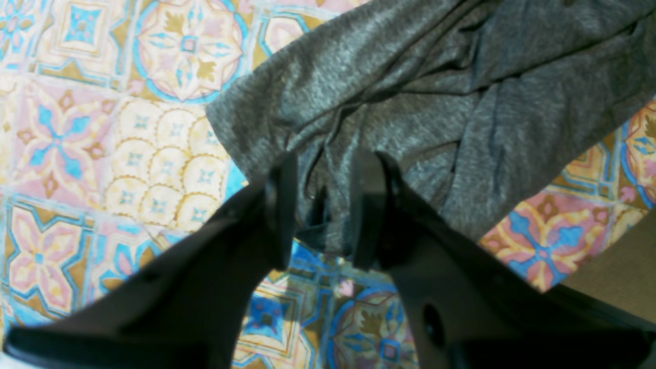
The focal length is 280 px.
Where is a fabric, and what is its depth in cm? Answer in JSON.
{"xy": [449, 96], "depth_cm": 18.8}
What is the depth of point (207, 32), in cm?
20.2
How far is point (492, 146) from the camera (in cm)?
16.5
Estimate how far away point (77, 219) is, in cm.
20.5
